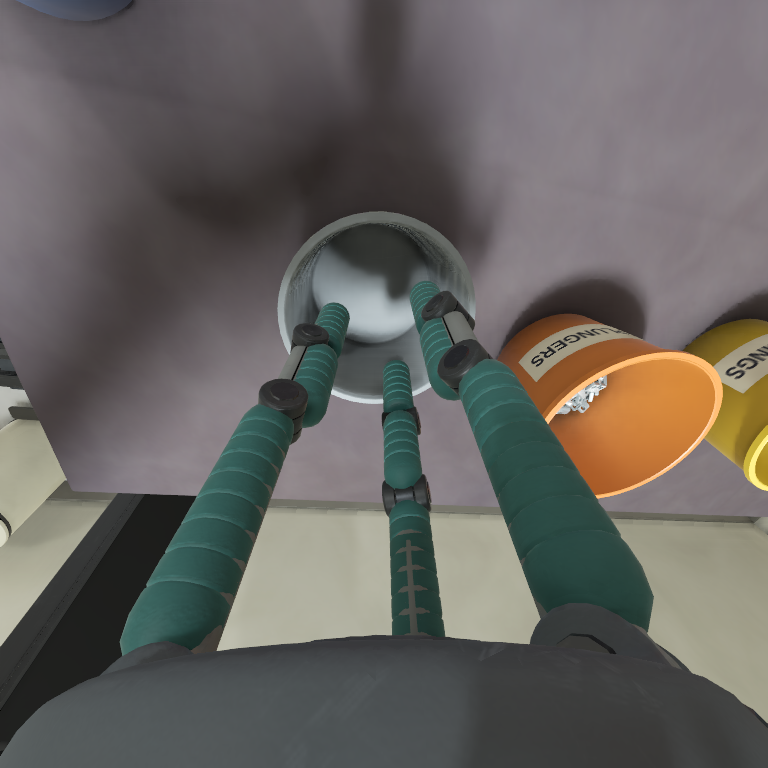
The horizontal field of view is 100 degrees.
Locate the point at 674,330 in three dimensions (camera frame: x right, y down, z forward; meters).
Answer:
(0.271, -0.050, 0.299)

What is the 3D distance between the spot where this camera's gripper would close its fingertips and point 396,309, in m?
0.104

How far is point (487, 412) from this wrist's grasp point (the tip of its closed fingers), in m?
0.101

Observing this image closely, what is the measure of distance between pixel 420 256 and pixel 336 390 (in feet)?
0.396

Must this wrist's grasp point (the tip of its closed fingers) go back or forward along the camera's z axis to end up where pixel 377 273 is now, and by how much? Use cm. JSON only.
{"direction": "forward", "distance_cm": 8.0}

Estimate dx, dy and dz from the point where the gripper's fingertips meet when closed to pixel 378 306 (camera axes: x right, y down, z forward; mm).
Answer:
(-5, -40, 94)

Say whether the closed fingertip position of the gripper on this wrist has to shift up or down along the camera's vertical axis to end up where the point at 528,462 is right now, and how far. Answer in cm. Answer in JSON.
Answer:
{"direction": "down", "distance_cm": 3.7}

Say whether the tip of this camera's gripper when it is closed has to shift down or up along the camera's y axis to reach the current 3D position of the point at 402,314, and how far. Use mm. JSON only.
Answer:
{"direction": "up", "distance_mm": 35}

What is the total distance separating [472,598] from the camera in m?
1.167

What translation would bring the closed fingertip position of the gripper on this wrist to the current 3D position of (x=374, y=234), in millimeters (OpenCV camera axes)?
(-8, -85, 66)

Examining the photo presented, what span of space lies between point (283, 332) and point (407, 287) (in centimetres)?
11.2

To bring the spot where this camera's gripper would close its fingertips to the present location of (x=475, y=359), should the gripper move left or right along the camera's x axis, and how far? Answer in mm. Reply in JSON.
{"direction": "right", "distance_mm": 24}

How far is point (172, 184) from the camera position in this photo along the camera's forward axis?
207 millimetres

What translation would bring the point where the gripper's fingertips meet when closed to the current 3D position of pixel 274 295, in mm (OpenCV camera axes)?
(-86, -46, 84)

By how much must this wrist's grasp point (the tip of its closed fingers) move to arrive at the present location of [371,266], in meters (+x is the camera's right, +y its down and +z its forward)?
(-0.010, -0.067, 0.077)

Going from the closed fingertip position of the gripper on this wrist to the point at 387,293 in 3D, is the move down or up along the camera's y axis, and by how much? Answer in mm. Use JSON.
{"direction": "up", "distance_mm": 49}

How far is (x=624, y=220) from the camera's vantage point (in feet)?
0.799

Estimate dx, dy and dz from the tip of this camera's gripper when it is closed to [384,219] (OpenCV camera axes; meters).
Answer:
(-0.001, -0.060, -0.005)

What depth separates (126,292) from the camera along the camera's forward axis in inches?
9.38

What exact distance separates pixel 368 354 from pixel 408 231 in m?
0.099
